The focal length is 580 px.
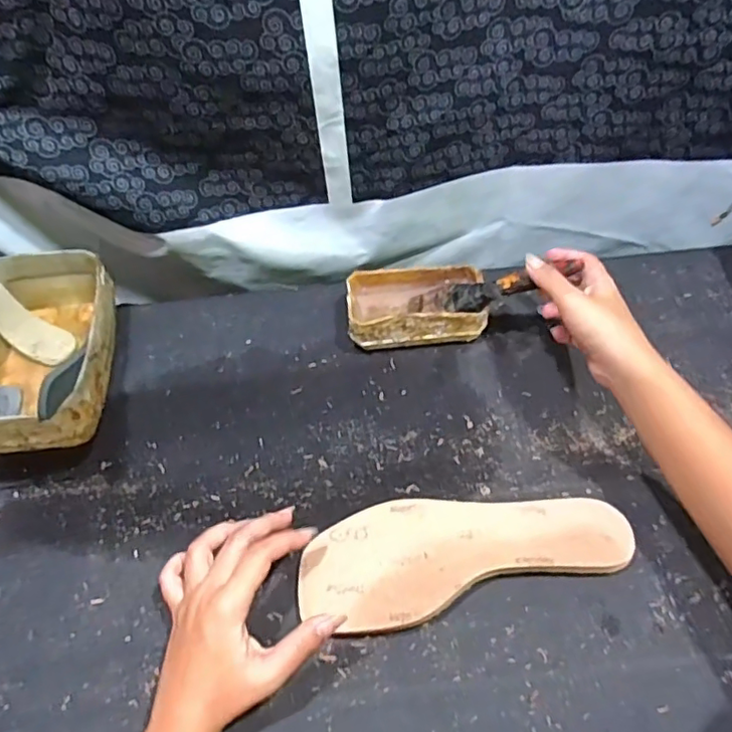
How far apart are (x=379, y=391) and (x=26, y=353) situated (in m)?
0.33

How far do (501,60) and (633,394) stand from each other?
1.387 ft

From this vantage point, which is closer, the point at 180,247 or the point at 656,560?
the point at 656,560

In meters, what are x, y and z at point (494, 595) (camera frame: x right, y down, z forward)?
(0.092, 0.165, 0.420)

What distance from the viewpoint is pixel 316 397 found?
1.770 feet

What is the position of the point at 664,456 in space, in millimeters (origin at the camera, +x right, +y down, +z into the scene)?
(201, 61, 393)

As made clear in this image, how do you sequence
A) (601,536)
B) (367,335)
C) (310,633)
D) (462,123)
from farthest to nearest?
(462,123) > (367,335) > (601,536) > (310,633)

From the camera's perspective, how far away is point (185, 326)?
0.57m

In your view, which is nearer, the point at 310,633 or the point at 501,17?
the point at 310,633

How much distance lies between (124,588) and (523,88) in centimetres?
64.6

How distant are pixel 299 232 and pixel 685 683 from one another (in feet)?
2.02

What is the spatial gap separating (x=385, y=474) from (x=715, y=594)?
0.26 metres

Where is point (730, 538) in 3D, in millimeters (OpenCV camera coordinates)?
(224, 106, 359)

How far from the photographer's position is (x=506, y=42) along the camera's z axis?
24.47 inches

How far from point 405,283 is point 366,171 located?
211 mm

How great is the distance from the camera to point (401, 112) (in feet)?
2.12

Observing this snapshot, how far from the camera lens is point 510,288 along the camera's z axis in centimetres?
49.6

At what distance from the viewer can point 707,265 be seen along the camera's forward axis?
588mm

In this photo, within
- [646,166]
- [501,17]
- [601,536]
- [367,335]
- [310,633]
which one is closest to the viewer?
[310,633]

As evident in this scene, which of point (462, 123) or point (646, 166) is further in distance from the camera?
point (646, 166)

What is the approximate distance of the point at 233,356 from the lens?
0.55 meters

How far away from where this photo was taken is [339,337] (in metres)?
0.56

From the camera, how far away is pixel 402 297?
56.0 cm
